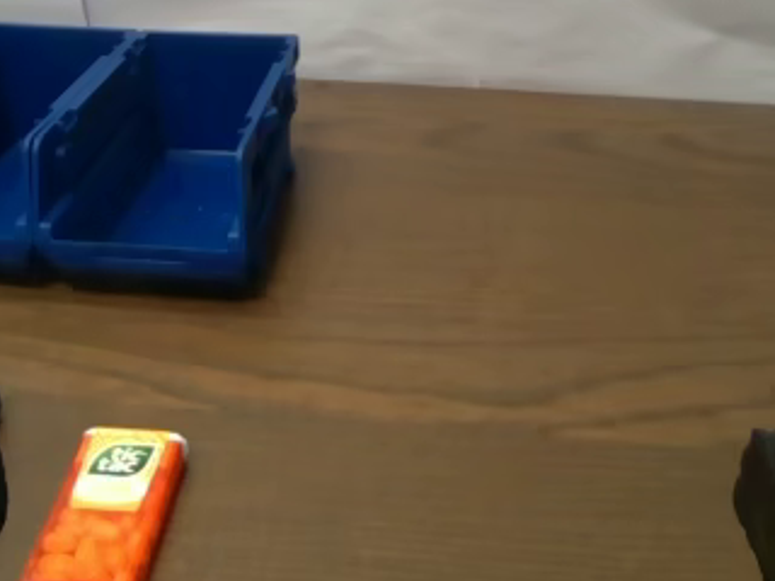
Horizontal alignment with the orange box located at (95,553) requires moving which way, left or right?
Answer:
Left, judging by the image.
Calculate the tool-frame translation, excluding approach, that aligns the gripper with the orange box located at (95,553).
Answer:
It's 9.3 centimetres left and 15.0 centimetres down in the gripper's frame.
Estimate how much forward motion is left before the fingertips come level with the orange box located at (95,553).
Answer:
It's 9.3 centimetres.
